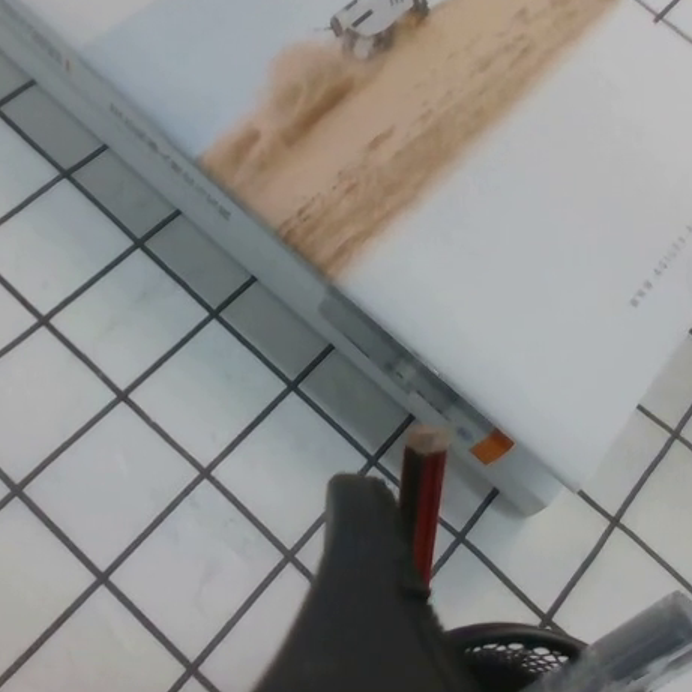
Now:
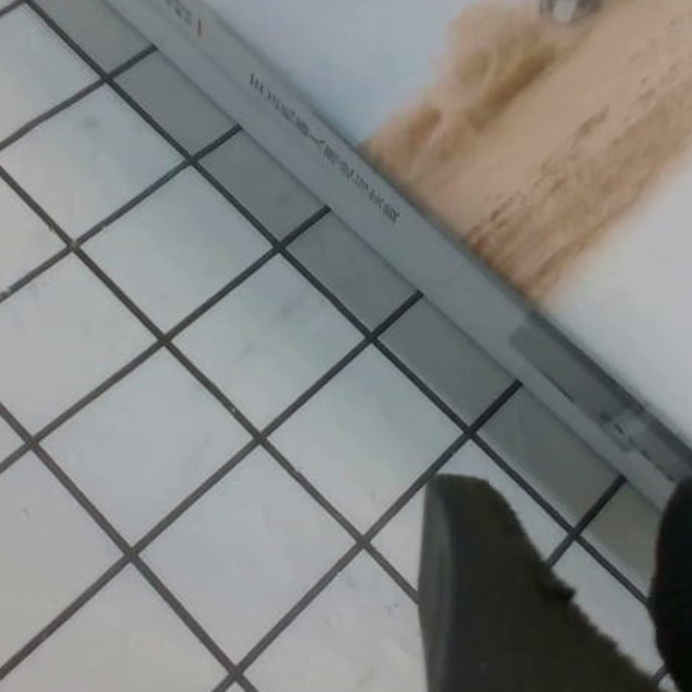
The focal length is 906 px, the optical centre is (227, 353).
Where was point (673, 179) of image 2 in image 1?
[443, 181]
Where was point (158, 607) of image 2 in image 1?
[39, 529]
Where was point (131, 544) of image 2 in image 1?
[16, 482]
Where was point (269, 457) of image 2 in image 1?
[130, 410]
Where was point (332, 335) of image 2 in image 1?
[182, 313]
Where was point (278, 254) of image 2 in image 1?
[138, 249]
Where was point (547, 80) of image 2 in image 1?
[345, 105]
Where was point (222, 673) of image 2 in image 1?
[92, 578]
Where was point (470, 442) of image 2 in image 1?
[292, 393]
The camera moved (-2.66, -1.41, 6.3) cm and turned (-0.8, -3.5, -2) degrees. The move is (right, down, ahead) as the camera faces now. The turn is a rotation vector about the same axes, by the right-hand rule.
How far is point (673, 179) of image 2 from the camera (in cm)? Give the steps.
Same point in image 1: (443, 181)
Lens distortion: small
With the camera's turn undone = (443, 181) rotated by (0.8, 3.5, 2) degrees = (509, 174)
Shift in x = 509 − 673 = -164 px
Pixels from centre = 509 − 227 = 282 px
Depth = (focal length × move right − pixels from centre × move ahead) ÷ shift = (906 × (-2.66) − 282 × 6.3) ÷ (-164) = (-2409.96 − 1776.6) ÷ (-164) = -4186.56 ÷ (-164) = 25.5 cm
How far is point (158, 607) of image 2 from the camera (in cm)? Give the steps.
Same point in image 1: (39, 529)
Lens distortion: small
With the camera's turn undone = (39, 529) rotated by (0.8, 3.5, 2) degrees = (91, 508)
Shift in y = 508 − 607 = -99 px
Pixels from centre = 508 − 353 = 155 px
Depth = (focal length × move down − pixels from centre × move ahead) ÷ shift = (906 × (-1.41) − 155 × 6.3) ÷ (-99) = (-1277.46 − 976.5) ÷ (-99) = -2253.96 ÷ (-99) = 22.8 cm
